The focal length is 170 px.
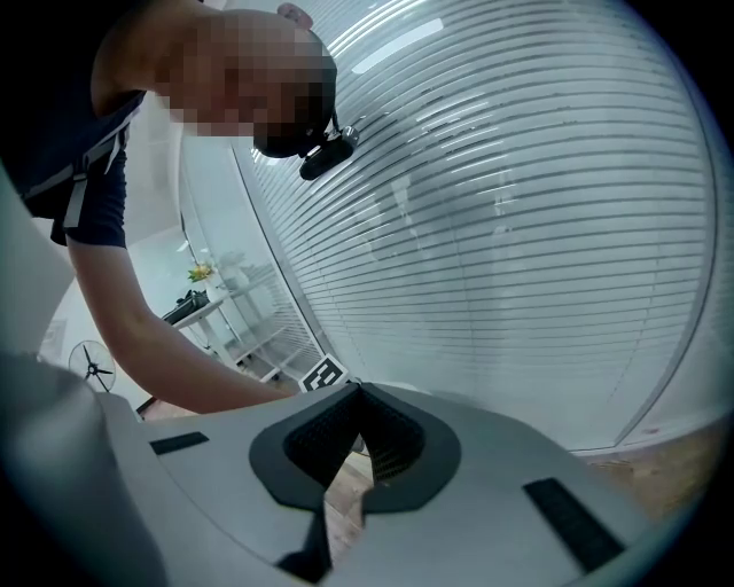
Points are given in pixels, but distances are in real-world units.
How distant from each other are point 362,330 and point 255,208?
20.63 inches

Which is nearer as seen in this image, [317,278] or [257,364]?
[317,278]

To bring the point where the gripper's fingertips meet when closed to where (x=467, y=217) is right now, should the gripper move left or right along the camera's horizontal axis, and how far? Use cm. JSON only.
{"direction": "right", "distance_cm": 15.7}

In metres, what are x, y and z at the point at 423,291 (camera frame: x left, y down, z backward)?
(-0.110, 0.000, -0.329)

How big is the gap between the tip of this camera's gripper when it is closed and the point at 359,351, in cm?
47.3

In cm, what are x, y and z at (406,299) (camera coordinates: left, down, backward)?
(-8.2, 1.7, -35.8)

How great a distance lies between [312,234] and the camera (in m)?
0.410

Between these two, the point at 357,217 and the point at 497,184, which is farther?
the point at 357,217

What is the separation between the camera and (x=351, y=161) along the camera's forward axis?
0.271 m

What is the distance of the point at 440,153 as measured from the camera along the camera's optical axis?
0.200 m

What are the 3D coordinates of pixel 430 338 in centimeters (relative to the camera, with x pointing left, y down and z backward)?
(-14.6, 10.8, -38.0)

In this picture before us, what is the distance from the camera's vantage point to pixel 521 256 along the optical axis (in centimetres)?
21.0

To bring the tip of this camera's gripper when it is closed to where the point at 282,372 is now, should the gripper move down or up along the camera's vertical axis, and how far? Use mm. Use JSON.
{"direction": "down", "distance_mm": 536}

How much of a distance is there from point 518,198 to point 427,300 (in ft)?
0.765

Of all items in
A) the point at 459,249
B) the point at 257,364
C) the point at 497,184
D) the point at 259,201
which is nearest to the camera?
the point at 497,184

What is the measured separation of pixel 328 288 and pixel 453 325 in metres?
0.330

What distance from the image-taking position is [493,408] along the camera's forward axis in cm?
38.2

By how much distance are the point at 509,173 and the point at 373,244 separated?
0.839 feet

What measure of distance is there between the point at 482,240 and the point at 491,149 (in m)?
0.131

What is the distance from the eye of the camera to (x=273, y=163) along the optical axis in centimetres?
36.1

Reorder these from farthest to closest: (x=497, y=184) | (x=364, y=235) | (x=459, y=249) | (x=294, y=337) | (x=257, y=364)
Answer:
1. (x=257, y=364)
2. (x=294, y=337)
3. (x=364, y=235)
4. (x=459, y=249)
5. (x=497, y=184)

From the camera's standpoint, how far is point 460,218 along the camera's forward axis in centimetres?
23.3

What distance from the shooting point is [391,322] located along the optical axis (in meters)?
0.414

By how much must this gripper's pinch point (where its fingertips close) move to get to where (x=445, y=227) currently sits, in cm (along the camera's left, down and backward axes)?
(-13.1, -15.5, -14.5)

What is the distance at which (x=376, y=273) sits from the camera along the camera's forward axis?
367 millimetres

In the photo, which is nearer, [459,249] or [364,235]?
[459,249]

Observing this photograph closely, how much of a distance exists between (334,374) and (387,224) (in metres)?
0.261
